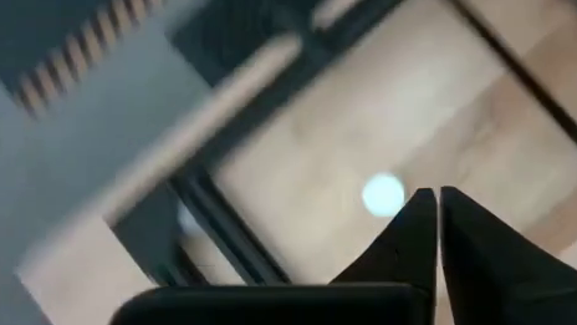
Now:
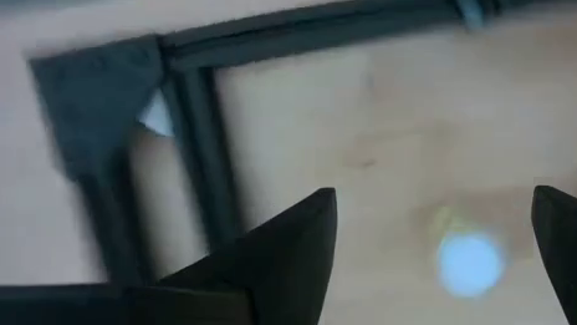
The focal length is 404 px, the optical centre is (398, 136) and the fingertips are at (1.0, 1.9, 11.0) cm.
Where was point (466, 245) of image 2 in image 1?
[375, 184]
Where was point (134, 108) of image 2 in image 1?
[171, 221]
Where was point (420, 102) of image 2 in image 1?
[334, 126]
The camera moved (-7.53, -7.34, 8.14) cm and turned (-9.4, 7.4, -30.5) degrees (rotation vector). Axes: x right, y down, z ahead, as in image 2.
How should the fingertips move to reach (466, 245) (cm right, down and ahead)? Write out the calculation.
In image 1: (375, 184)
Lens distortion: small
With the camera's turn undone = (375, 184) rotated by (9.4, -7.4, 30.5) degrees = (320, 88)
Parallax in y = 88 - 245 = -157 px
Pixels from centre = 88 - 136 = -48 px
Depth = (focal length * move down - pixels from centre * move ahead) / parallax = (404 * (-7.34) - (-48) * 8.14) / (-157) = (-2965.36 - (-390.72)) / (-157) = -2574.64 / (-157) = 16.4 cm
Right of the camera = (x - centre x) * depth / focal length = (466 - 398) * 16.4 / 404 = 2.8 cm
Down from the camera = (y - centre y) * depth / focal length = (245 - 136) * 16.4 / 404 = 4.4 cm
Offset = (right, down, depth) - fingertips = (2.8, 4.4, 16.4) - (1.0, 1.9, 11.0) = (1.8, 2.5, 5.4) cm
Between the fingers? no
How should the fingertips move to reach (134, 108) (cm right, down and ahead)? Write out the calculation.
In image 1: (171, 221)
Lens distortion: small
With the camera's turn undone = (171, 221) rotated by (9.4, -7.4, 30.5) degrees = (102, 9)
Parallax in y = 9 - 108 = -99 px
Pixels from centre = 9 - 136 = -127 px
Depth = (focal length * move down - pixels from centre * move ahead) / parallax = (404 * (-7.34) - (-127) * 8.14) / (-99) = (-2965.36 - (-1033.78)) / (-99) = -1931.58 / (-99) = 19.5 cm
Right of the camera = (x - centre x) * depth / focal length = (134 - 398) * 19.5 / 404 = -12.7 cm
Down from the camera = (y - centre y) * depth / focal length = (108 - 136) * 19.5 / 404 = -1.4 cm
Offset = (right, down, depth) - fingertips = (-12.7, -1.4, 19.5) - (1.0, 1.9, 11.0) = (-13.7, -3.3, 8.5) cm
Between the fingers? no
